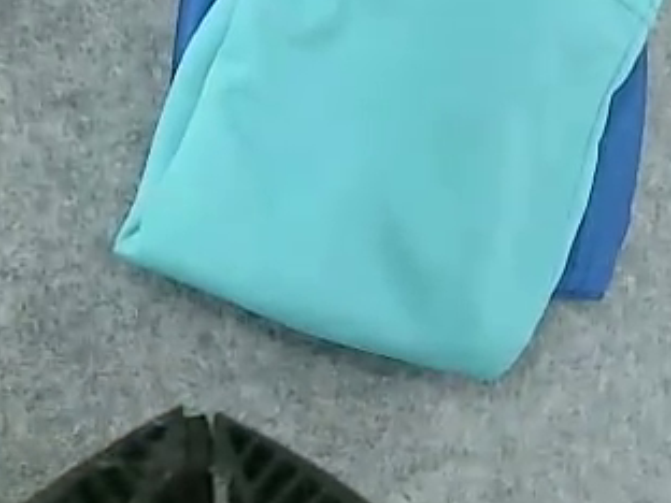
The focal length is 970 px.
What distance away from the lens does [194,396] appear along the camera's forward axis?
310 millimetres

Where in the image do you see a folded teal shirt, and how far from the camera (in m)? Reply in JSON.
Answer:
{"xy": [405, 112], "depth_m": 0.318}

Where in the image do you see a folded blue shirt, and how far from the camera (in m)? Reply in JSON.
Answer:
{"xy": [609, 69], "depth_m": 0.347}

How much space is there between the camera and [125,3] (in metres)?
0.312

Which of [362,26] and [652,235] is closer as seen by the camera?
[362,26]

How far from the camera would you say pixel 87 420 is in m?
0.294

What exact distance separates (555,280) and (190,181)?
0.133 meters

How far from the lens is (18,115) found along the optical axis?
29.3 centimetres

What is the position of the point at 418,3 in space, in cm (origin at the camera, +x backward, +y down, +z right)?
(-32.1, -7.9, 2.6)

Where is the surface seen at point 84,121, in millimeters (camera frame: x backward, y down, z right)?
(-302, -40, -78)

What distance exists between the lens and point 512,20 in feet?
1.091

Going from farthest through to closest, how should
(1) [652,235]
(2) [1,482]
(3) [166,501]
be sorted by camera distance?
(1) [652,235] → (2) [1,482] → (3) [166,501]

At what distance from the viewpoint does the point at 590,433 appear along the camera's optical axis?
0.383 meters

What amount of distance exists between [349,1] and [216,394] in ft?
0.433

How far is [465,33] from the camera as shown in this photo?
0.326 m

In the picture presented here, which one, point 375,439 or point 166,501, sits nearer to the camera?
point 166,501

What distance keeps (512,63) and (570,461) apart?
152mm

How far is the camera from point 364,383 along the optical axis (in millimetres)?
337

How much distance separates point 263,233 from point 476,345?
84mm
